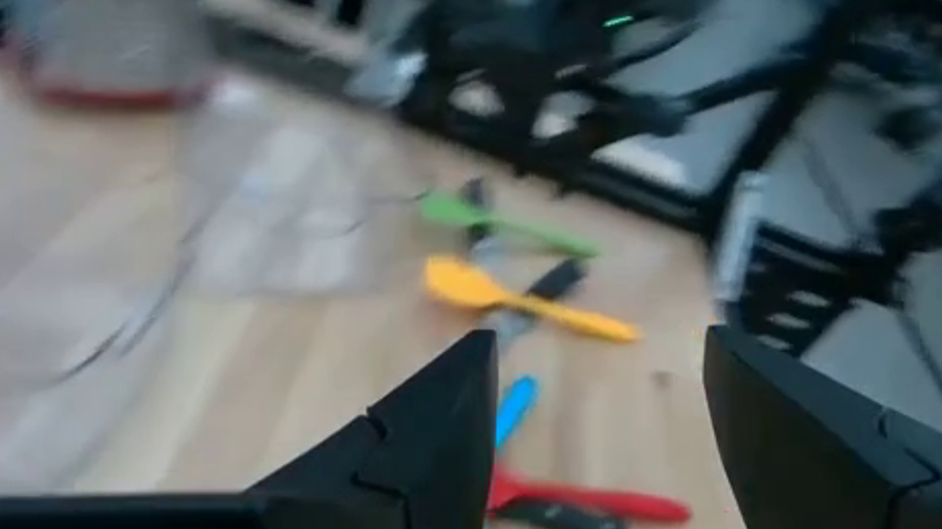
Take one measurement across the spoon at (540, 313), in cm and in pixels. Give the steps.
True size ≈ 17.4 cm
Edges: (425, 269), (606, 339)
Size in pixels = √((606 - 425)² + (339 - 269)²) = 194 px
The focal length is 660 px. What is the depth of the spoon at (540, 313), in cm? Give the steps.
Distance = focal length · true size / size in pixels = 660 · 17.4 / 194 = 59.2 cm
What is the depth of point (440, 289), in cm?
53.0
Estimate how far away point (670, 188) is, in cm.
83.0
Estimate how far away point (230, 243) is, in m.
0.508
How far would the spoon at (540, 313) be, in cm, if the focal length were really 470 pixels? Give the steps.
Distance = focal length · true size / size in pixels = 470 · 17.4 / 194 = 42.2 cm
